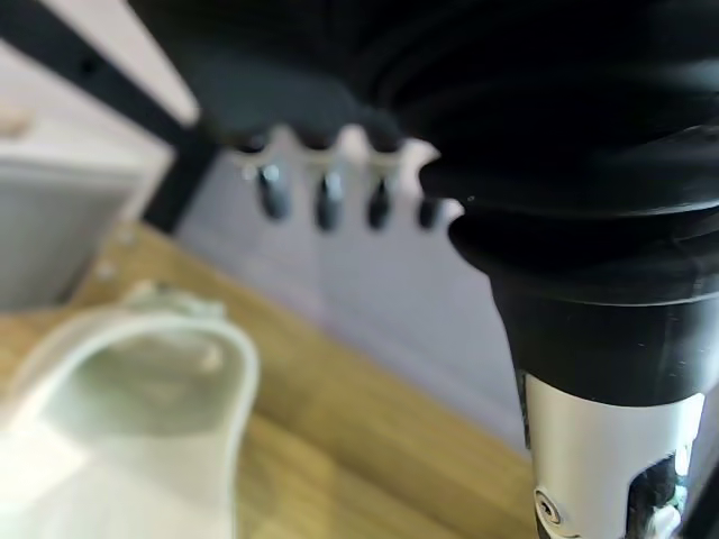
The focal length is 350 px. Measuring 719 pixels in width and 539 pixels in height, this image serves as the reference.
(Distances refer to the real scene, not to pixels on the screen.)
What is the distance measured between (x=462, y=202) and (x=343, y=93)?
0.038 meters

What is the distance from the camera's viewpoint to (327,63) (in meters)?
0.071

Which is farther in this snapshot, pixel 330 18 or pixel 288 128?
pixel 288 128

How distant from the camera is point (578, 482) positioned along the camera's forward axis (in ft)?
0.304

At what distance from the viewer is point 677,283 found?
0.198 feet

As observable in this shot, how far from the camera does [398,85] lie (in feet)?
0.218

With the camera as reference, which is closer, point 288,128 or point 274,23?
point 274,23

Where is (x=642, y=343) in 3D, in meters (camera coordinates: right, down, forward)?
(0.056, 0.011, 0.072)

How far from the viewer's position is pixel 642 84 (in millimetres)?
49

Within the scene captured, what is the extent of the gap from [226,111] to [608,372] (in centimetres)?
11.3

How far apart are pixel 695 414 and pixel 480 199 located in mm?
73

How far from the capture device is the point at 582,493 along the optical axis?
0.093 meters

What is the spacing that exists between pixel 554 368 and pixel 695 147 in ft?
0.170

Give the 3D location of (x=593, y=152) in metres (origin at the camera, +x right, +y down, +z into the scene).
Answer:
(0.035, -0.021, 0.054)

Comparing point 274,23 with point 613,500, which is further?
point 613,500

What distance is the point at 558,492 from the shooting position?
0.098m

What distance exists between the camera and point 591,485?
3.59 inches

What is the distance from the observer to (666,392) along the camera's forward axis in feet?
0.246

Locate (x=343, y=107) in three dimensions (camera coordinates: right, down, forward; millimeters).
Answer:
(-6, -46, 88)

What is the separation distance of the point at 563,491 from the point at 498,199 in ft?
0.277

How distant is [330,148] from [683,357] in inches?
4.99
